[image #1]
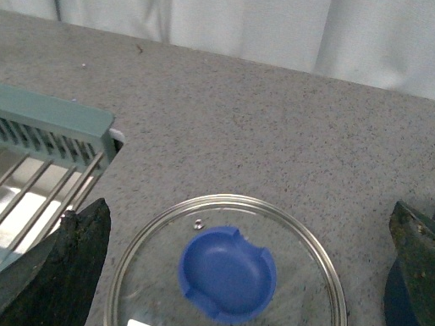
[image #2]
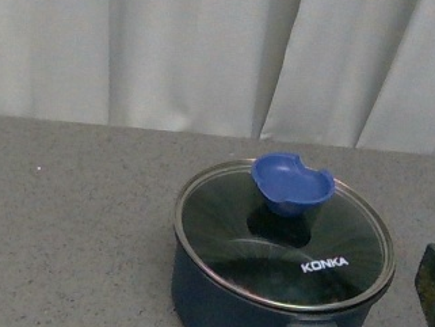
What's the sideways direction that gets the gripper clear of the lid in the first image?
right
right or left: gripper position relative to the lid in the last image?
left
